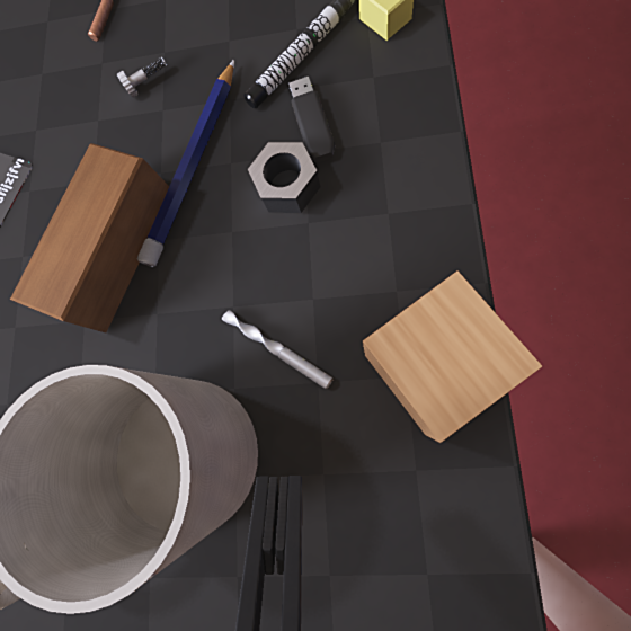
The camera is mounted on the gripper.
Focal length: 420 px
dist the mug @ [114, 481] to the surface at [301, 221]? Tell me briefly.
It comes to 163 mm.
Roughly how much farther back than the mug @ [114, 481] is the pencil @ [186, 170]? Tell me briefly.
31 mm behind.
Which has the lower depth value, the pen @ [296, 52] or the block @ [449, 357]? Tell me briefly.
Going with the block.
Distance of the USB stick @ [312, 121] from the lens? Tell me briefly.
Around 230 mm.
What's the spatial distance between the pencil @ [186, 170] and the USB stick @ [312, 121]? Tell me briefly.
That's roughly 76 mm.
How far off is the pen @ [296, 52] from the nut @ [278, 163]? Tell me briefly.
Looks like 72 mm.
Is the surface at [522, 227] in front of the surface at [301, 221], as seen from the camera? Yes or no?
no
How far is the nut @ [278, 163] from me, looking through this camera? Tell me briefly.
That's 228 mm.
